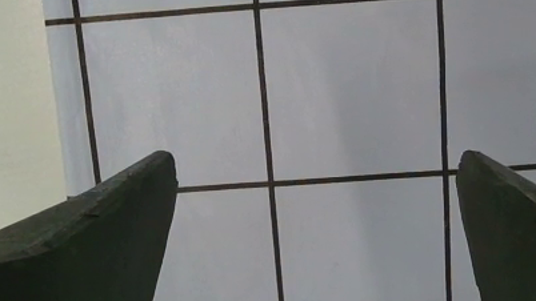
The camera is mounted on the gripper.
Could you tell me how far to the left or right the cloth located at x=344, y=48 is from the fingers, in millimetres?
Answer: I'd say 13mm to the right.
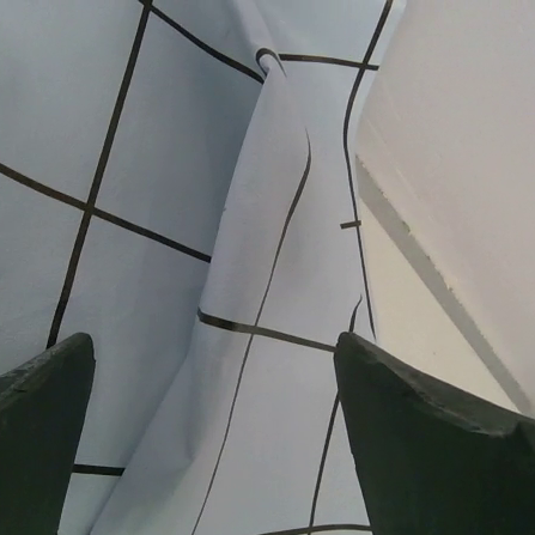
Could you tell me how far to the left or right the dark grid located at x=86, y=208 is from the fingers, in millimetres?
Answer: I'd say 40mm to the left.
